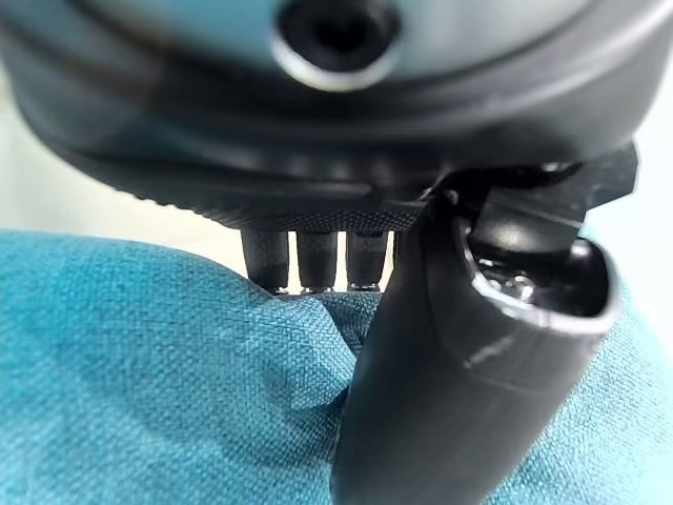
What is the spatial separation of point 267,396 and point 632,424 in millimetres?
117

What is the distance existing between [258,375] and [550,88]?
0.271ft

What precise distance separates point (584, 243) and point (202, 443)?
10.4cm

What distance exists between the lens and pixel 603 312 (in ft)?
0.202

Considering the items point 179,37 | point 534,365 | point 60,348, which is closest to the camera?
point 179,37

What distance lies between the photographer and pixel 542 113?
4.8cm

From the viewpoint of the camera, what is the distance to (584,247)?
7.0 cm

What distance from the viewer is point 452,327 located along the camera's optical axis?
63 millimetres

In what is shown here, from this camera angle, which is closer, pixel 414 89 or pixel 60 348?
pixel 414 89

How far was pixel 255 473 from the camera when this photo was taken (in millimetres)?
80

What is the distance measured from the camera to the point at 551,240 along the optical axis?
6.7 centimetres

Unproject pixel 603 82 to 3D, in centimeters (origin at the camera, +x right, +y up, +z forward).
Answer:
(3.6, 2.6, 4.6)

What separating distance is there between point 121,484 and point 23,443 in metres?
0.026

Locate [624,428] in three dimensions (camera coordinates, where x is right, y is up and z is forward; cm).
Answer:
(8.8, -5.3, 10.2)

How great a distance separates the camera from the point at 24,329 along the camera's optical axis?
3.29 inches

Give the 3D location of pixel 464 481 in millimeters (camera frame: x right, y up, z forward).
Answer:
(26, -50, 74)

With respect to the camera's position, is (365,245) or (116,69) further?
(365,245)

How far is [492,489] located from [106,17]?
11.7cm

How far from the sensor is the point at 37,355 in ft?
0.272

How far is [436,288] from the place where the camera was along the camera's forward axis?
2.58 inches

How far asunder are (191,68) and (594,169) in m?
0.075

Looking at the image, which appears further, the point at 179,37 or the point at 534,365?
the point at 534,365

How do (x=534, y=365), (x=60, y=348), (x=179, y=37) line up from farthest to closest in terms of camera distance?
(x=60, y=348) > (x=534, y=365) > (x=179, y=37)
